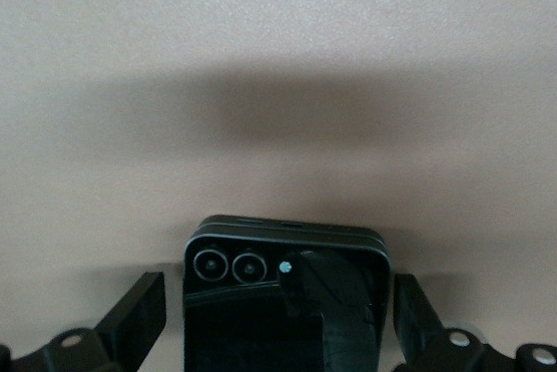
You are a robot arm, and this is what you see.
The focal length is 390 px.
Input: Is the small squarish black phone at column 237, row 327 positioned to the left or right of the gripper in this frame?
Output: left
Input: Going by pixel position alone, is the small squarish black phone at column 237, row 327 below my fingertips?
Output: yes
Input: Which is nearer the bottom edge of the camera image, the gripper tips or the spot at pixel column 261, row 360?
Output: the spot at pixel column 261, row 360
